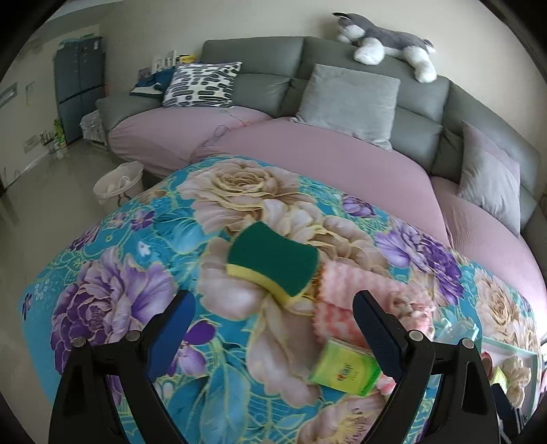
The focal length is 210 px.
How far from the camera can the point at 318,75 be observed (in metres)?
0.722

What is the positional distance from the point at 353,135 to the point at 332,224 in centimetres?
53.9

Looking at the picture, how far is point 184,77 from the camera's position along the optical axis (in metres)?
0.828

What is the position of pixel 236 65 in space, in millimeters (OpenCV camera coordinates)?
(-207, -982, 906)

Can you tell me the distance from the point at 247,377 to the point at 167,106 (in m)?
1.220

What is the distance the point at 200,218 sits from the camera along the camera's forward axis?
29.9 cm

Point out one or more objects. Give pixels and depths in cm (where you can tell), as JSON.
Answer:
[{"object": "black-and-white patterned cushion", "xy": [202, 83], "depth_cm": 83.5}, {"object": "cream wall", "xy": [259, 20]}, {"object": "grey sofa", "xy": [359, 68], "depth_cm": 68.1}, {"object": "small white basket", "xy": [118, 182], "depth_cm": 71.5}, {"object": "plush husky", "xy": [386, 44]}]

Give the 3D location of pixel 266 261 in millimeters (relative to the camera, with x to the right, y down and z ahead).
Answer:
(-7, 29, 231)

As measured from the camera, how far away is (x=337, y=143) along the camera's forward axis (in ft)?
1.988

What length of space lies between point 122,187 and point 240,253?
796mm

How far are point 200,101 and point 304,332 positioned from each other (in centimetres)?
108.3

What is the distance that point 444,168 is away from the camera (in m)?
0.676

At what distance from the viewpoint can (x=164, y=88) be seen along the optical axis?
890mm

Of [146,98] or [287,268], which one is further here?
[146,98]

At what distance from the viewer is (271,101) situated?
0.928 meters

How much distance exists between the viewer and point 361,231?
33.2 centimetres

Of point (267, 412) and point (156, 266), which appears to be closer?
point (267, 412)

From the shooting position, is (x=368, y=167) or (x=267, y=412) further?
(x=368, y=167)
